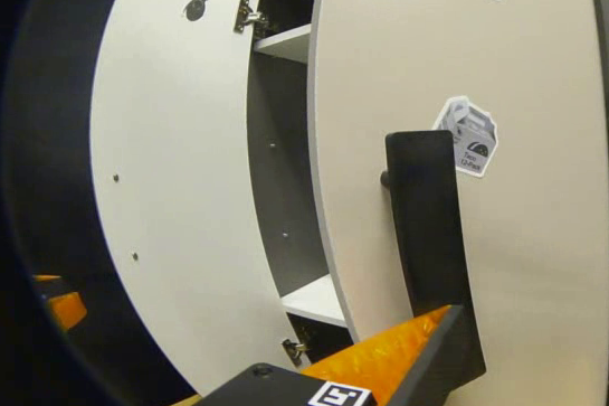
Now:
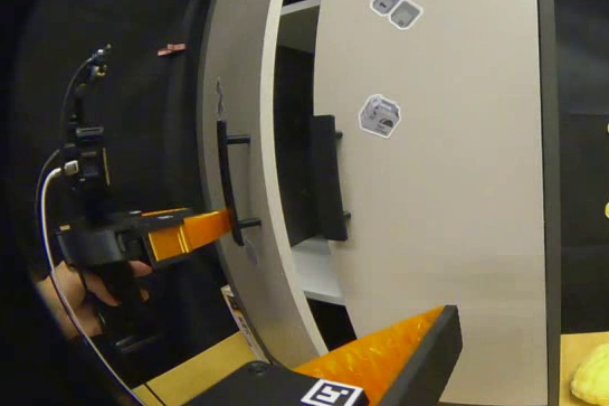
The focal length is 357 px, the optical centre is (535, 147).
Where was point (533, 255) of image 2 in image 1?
[602, 279]
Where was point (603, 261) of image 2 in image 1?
out of view
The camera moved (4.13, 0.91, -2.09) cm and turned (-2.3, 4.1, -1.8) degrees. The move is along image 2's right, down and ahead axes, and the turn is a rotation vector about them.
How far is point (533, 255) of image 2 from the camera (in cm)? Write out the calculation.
Match in image 1: (602, 279)
Lens distortion: too large to triangulate
Depth ≈ 37.0 cm
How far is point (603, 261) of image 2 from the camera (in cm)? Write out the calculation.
Match in image 1: out of view, so can't triangulate
Depth ≈ 100.9 cm
